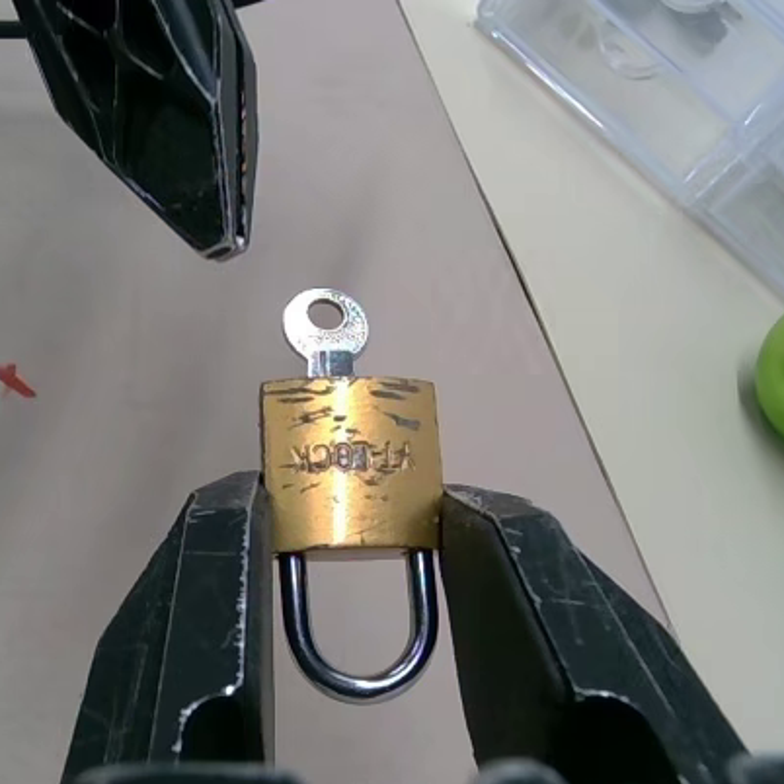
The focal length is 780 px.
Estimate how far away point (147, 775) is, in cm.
5.6
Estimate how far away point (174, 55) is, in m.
0.103
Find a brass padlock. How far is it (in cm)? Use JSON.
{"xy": [352, 443], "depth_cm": 10.4}
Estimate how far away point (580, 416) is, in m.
0.308
